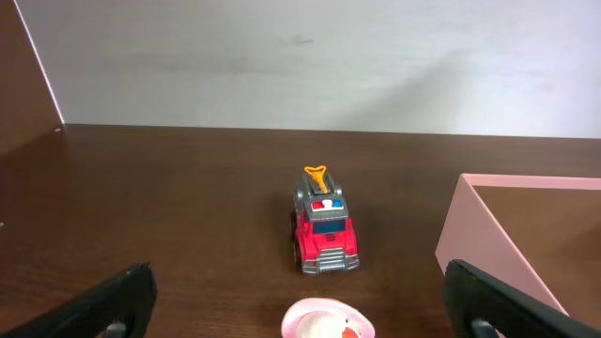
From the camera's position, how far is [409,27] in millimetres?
522

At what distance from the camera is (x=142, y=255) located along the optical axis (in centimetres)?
32.4

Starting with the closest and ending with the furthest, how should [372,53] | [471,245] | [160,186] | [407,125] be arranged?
1. [471,245]
2. [160,186]
3. [372,53]
4. [407,125]

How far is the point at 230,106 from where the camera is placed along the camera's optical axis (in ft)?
2.010

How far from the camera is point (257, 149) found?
0.546m

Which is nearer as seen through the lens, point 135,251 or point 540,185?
point 540,185

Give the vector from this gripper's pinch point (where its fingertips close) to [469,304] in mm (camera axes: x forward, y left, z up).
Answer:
(-13, -46, -3)

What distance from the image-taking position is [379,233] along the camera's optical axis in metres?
0.357

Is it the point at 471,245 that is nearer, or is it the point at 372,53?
the point at 471,245

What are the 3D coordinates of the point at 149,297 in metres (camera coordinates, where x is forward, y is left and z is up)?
(0.093, 0.047, -0.039)

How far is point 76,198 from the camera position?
1.360ft

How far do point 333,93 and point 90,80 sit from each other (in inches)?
19.22

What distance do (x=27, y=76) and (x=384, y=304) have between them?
2.393ft

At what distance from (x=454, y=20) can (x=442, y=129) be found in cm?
19.6

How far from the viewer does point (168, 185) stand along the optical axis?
0.443 metres

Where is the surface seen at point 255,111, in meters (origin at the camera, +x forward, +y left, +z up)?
(0.614, 0.092, 0.118)

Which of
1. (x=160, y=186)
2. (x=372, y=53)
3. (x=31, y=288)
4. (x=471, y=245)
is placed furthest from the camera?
(x=372, y=53)

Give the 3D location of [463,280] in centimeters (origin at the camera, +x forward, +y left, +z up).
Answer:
(8.5, -4.5, -3.1)

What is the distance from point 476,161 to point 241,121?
0.441 metres

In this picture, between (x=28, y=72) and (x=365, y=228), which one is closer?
(x=365, y=228)

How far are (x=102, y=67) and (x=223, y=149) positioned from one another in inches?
12.01

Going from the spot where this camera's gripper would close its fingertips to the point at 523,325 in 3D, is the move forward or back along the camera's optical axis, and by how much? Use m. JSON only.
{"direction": "back", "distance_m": 0.033}

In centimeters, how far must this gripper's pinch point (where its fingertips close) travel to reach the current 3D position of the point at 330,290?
21.0

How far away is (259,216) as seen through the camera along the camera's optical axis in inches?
15.12

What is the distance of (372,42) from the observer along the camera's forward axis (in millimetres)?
538

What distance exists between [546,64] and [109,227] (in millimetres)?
730

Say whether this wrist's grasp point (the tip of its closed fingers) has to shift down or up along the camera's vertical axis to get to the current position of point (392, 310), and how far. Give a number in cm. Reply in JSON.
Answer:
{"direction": "down", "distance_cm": 9.1}
